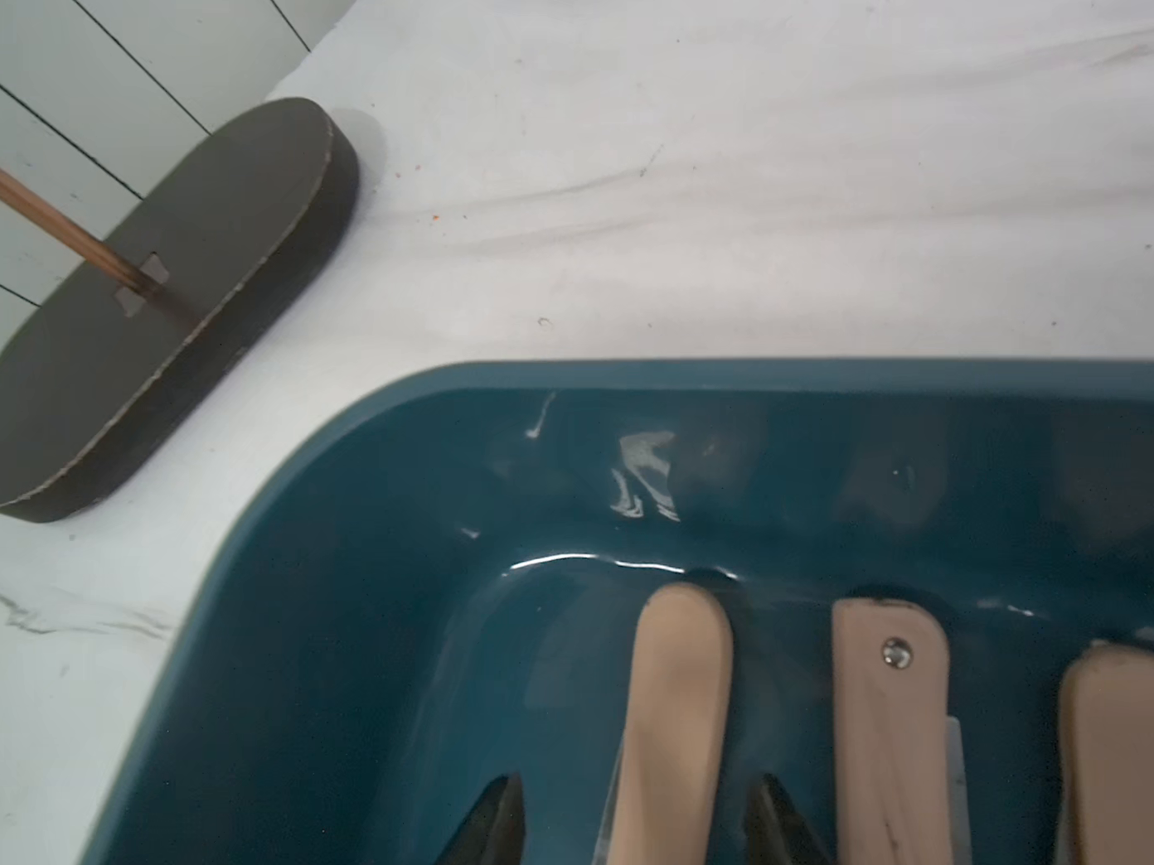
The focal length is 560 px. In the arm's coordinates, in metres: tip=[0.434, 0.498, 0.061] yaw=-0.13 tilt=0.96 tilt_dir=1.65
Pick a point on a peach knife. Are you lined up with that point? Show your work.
Peach knife: pixel (675, 678)
Where the gripper would land if lowered straight down: (665, 803)
Gap right in the image ~ 0.003 m
Gap up in the image ~ 0.022 m
Image right, in the arm's axes = (cos(yaw), sin(yaw)) = (cos(-0.13), sin(-0.13)) = (0.992, -0.130)
Image up, in the arm's axes = (-sin(yaw), cos(yaw)) = (0.130, 0.992)
Move = gap right * image right + gap up * image up = 0.003 * (0.992, -0.130) + 0.022 * (0.130, 0.992) = (0.006, 0.021) m
New position = tip + move = (0.434, 0.498) + (0.006, 0.021) = (0.440, 0.519) m
Length of the move = sqrt(0.006**2 + 0.021**2) = 0.022 m
Lined up (within 0.02 m)? 0.022 >= 0.02, so no
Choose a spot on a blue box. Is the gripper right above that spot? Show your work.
Blue box: pixel (373, 473)
Where the gripper would land if lowered straight down: (665, 803)
Gap right in the image ~ -0.051 m
Gap up in the image ~ 0.056 m
Image right, in the arm's axes = (cos(yaw), sin(yaw)) = (cos(-0.13), sin(-0.13)) = (0.992, -0.130)
Image up, in the arm's axes = (-sin(yaw), cos(yaw)) = (0.130, 0.992)
Move = gap right * image right + gap up * image up = -0.051 * (0.992, -0.130) + 0.056 * (0.130, 0.992) = (-0.043, 0.062) m
New position = tip + move = (0.434, 0.498) + (-0.043, 0.062) = (0.391, 0.560) m
Length of the move = sqrt((-0.043)**2 + 0.062**2) = 0.075 m
Lined up (within 0.02 m)? 0.075 >= 0.02, so no
